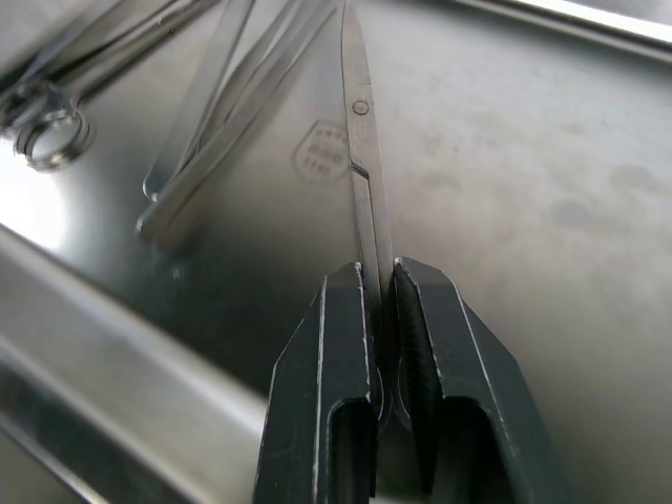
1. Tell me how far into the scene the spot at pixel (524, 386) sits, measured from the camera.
6.2 cm
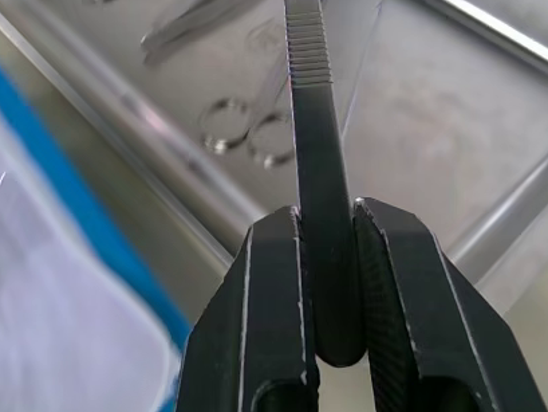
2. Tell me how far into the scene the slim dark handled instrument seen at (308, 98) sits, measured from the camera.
11.1 cm
